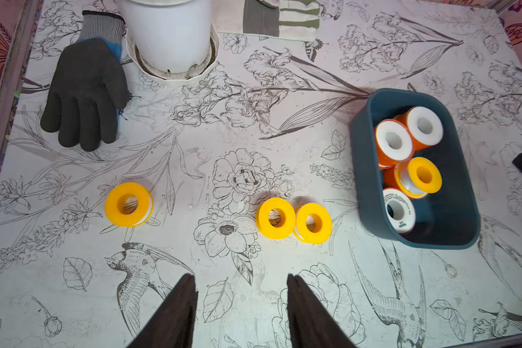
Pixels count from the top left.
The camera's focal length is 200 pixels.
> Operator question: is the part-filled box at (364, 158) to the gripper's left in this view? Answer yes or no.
No
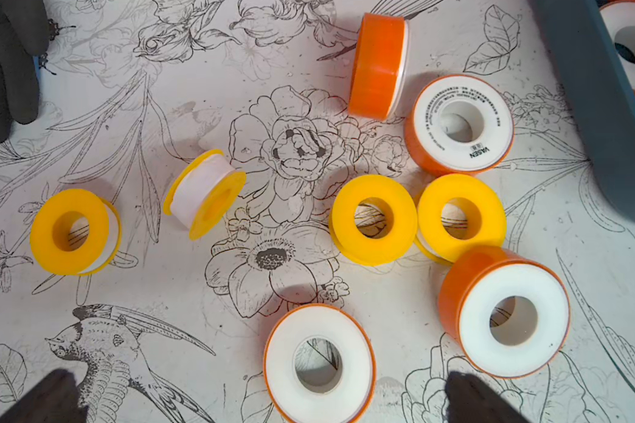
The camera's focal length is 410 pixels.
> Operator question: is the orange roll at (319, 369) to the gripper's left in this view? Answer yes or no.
No
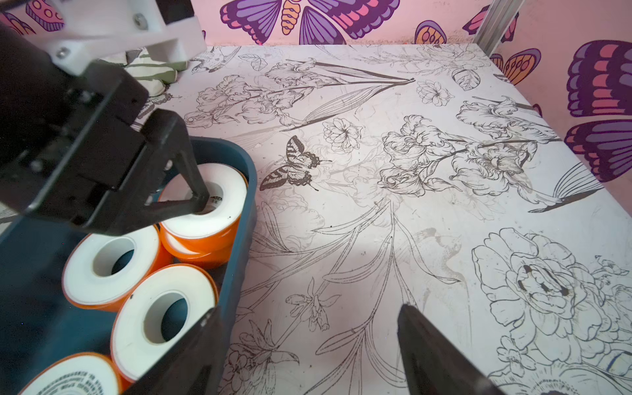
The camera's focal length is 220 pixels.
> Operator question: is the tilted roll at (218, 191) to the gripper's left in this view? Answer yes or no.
Yes
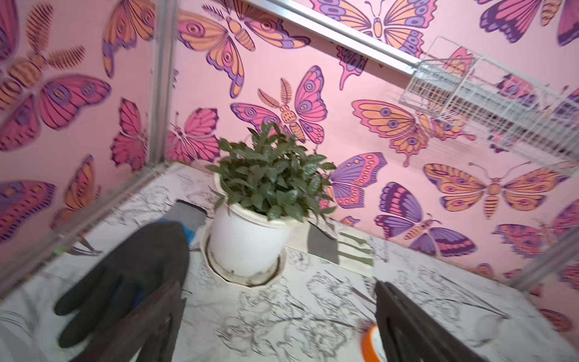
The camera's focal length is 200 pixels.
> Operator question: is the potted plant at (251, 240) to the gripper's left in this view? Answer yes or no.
Yes
